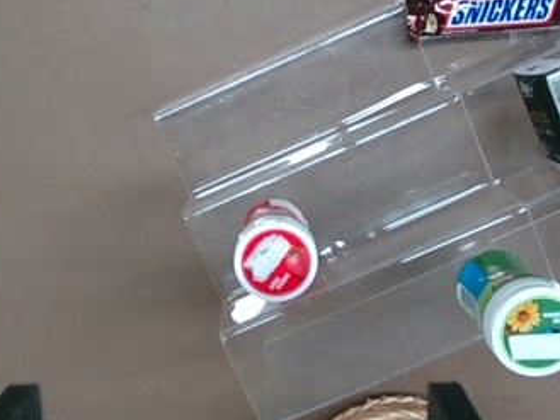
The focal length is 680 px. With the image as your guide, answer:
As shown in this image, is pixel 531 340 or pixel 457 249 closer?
pixel 531 340

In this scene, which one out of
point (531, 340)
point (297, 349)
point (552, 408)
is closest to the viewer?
point (531, 340)

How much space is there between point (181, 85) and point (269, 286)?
9.14 inches

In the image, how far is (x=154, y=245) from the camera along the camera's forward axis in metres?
0.601

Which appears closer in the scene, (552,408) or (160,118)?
(160,118)

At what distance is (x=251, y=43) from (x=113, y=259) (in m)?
0.226

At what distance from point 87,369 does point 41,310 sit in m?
0.068

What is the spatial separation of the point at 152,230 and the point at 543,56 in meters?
0.349

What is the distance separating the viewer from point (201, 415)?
0.634m

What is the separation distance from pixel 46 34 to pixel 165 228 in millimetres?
194

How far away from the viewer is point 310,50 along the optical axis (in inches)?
22.06

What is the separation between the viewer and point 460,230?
58.5 centimetres

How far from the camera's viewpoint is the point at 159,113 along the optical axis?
0.572 meters

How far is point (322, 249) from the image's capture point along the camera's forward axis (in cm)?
60.0

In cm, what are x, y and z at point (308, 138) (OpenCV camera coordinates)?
(2.5, -6.1, 57.3)

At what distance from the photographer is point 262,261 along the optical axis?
408 millimetres

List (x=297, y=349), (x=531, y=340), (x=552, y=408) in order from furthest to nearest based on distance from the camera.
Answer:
(x=552, y=408), (x=297, y=349), (x=531, y=340)

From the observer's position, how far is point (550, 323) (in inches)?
13.79

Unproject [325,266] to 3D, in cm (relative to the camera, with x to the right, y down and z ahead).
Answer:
(4.0, 4.9, 60.0)

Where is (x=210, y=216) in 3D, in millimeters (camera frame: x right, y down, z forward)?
(-59, 5, 574)

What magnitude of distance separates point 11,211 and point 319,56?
300mm

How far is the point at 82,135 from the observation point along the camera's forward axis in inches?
22.84
